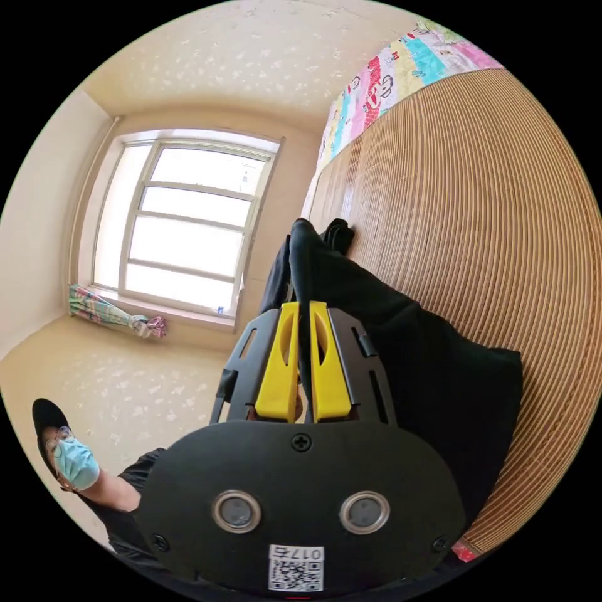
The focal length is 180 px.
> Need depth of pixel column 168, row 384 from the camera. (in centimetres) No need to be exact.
Approx. 99 cm.
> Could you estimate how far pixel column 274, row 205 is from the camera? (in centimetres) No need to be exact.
Approx. 134 cm.
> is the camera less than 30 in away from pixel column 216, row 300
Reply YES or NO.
NO.
